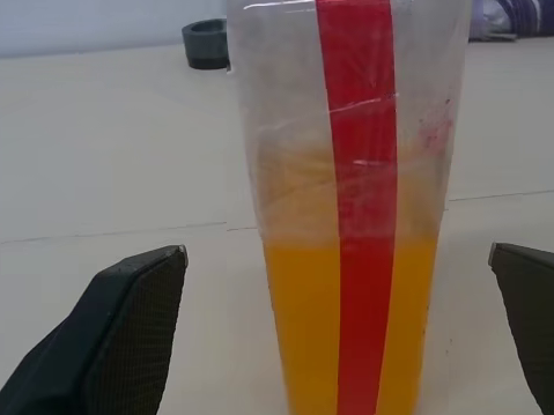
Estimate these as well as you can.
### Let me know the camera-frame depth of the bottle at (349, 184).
About 9.8 centimetres

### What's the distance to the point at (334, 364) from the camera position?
About 12.5 centimetres

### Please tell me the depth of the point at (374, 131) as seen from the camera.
About 9.3 centimetres

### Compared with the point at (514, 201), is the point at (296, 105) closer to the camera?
Yes

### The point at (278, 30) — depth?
About 8.6 centimetres

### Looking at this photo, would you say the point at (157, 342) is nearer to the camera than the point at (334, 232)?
Yes

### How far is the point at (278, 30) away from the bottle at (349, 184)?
About 3.4 centimetres

